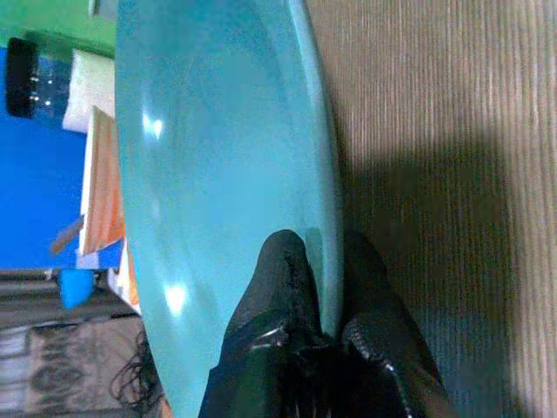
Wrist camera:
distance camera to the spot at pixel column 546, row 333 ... 3.2 inches
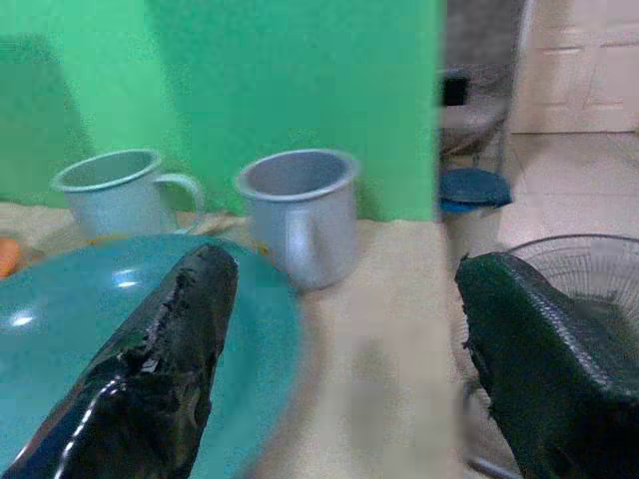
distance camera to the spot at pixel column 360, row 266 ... 12.6 inches
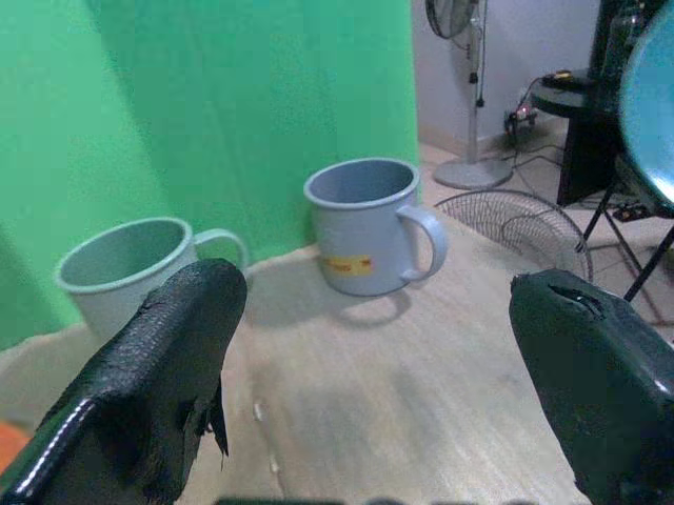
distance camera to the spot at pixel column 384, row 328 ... 11.5 inches
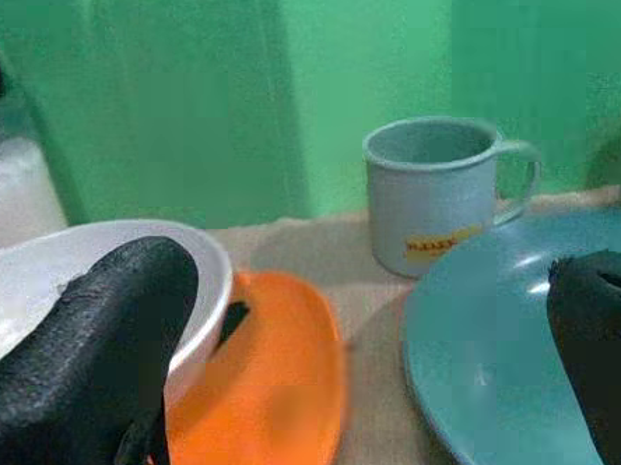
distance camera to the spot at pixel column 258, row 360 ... 11.7 inches
